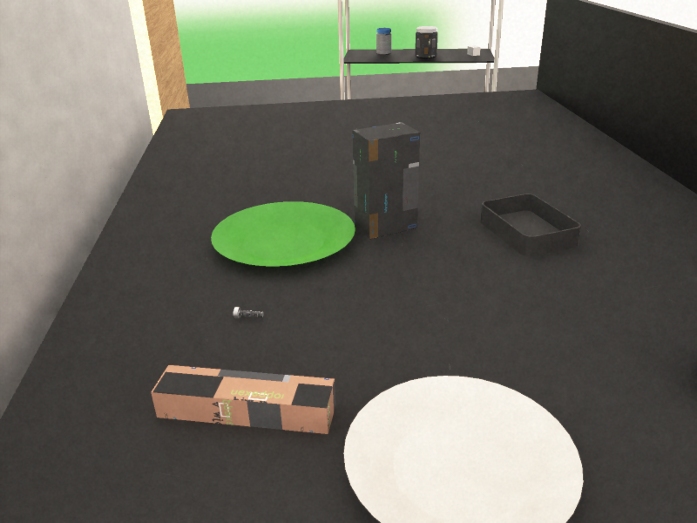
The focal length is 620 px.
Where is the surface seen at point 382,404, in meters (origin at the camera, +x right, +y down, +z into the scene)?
(0.035, 0.149, 0.645)

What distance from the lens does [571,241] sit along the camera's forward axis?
96.6 cm

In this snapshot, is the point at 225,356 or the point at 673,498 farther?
the point at 225,356

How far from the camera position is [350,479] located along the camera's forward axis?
0.56 metres

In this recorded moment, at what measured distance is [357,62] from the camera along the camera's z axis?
95.79 inches

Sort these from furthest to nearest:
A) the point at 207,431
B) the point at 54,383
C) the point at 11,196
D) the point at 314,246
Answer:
the point at 314,246, the point at 11,196, the point at 54,383, the point at 207,431

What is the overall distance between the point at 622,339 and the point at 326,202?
0.58m

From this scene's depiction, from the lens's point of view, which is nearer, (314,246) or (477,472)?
(477,472)

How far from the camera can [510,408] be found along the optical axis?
0.64m

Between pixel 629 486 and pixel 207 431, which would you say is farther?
pixel 207 431

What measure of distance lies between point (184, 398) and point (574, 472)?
38.7cm

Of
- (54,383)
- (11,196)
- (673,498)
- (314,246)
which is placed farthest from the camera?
(314,246)

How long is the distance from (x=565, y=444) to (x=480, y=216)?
554 millimetres

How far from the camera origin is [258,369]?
734 millimetres

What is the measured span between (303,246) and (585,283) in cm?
42.8

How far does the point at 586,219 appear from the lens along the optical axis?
1.06 m

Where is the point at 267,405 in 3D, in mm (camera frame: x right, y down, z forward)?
(-83, 147, 632)

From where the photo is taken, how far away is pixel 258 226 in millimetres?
1058

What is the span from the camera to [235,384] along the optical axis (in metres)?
0.65

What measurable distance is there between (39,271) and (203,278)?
24.8 centimetres

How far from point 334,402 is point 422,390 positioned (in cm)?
9.6

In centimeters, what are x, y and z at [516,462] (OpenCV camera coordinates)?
(16.1, 19.3, 59.5)

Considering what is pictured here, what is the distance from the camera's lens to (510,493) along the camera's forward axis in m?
0.56
